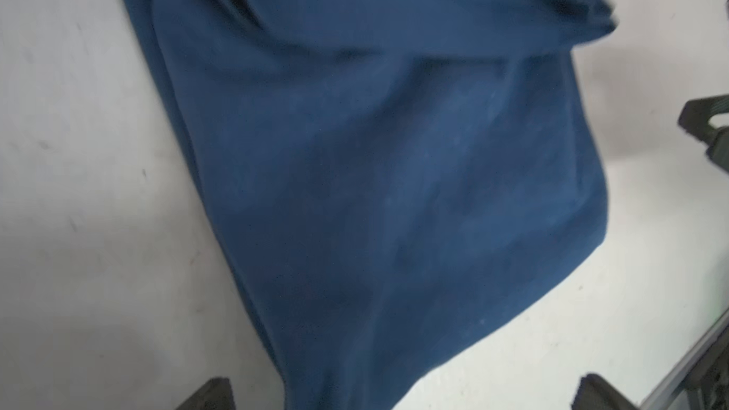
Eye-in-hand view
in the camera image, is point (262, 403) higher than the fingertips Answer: no
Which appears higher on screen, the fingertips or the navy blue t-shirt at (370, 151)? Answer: the navy blue t-shirt at (370, 151)
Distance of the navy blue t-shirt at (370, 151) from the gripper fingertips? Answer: about 2.9 inches
